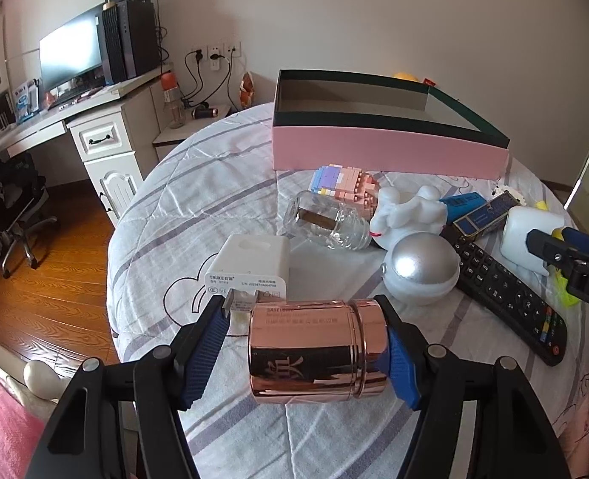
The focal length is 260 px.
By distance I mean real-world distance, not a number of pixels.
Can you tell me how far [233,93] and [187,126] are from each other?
13.57 inches

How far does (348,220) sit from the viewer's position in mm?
164

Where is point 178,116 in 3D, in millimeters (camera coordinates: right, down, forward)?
(-528, -555, 1014)

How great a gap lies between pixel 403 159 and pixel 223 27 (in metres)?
1.26

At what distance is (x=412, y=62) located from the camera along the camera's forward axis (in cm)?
108.5

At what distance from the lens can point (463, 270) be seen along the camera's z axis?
0.488ft

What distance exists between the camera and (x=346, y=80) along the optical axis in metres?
0.38

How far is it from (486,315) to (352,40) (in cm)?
138.5

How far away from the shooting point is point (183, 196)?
21.5 cm

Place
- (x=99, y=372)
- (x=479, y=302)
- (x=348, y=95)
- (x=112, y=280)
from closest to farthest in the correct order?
(x=99, y=372) < (x=479, y=302) < (x=112, y=280) < (x=348, y=95)

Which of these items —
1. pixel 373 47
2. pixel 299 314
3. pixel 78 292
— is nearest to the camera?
pixel 299 314

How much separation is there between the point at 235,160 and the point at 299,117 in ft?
0.28

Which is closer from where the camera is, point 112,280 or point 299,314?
point 299,314

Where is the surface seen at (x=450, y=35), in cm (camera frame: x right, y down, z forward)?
(87.9, -113.7, 93.2)

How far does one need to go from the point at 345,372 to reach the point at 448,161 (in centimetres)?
25.9

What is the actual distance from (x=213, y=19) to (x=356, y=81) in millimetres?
1073

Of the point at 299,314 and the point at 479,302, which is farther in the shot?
the point at 479,302

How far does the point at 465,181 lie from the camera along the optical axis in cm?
25.0

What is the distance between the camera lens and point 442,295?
4.97 inches

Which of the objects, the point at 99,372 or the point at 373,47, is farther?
the point at 373,47

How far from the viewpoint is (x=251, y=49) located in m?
1.04

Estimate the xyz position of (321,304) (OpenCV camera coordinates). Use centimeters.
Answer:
(1.0, 2.5, 9.9)

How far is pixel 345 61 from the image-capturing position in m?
1.10
